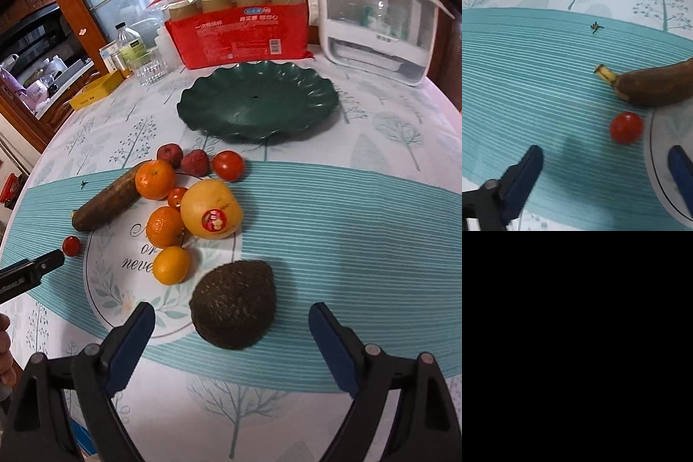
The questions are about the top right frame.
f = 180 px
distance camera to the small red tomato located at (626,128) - 140 mm
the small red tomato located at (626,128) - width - 27 mm
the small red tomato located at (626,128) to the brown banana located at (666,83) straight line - 51 mm
